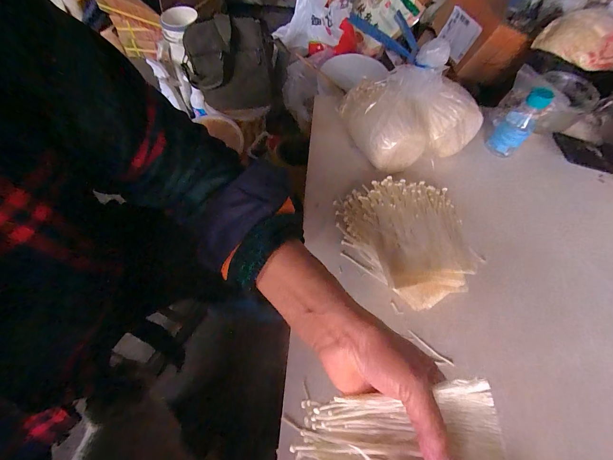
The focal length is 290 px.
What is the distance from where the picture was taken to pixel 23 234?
170 millimetres

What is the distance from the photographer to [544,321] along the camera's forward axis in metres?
0.353

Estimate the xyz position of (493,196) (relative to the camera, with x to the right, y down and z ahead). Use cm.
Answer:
(28.9, -5.2, 44.5)

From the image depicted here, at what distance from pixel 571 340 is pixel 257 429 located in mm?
590

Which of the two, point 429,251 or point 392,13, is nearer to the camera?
point 429,251

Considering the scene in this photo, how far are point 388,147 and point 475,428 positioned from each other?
0.320 meters

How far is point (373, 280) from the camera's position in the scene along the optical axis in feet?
1.218

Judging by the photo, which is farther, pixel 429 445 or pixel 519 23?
pixel 519 23

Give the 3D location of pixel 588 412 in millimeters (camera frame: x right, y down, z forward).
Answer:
(299, 194, 306)

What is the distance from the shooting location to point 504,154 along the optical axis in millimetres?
472

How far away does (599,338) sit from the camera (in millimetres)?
342

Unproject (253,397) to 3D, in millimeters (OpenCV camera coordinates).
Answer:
(-116, 371, 639)

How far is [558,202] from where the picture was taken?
0.425m

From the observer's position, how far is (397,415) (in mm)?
213

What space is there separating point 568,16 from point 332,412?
737mm

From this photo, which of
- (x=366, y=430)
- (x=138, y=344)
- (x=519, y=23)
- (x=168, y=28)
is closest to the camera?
(x=366, y=430)

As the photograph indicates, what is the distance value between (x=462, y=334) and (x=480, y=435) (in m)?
0.170

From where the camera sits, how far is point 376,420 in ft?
0.709

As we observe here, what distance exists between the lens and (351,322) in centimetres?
21.3

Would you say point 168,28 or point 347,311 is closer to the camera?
point 347,311

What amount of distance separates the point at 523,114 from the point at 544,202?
13.4 centimetres

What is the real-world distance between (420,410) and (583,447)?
0.834 feet

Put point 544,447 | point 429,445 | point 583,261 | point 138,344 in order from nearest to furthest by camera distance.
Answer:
1. point 429,445
2. point 544,447
3. point 583,261
4. point 138,344
